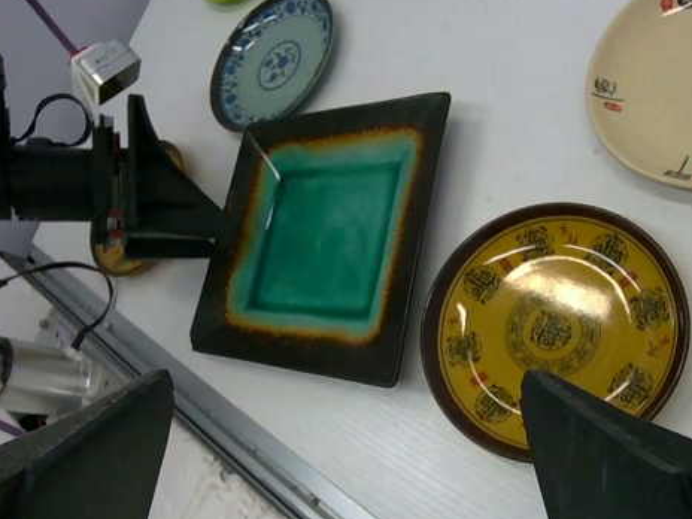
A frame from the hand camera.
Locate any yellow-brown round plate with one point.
(557,322)

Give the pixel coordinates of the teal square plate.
(322,237)

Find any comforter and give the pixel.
comforter not found

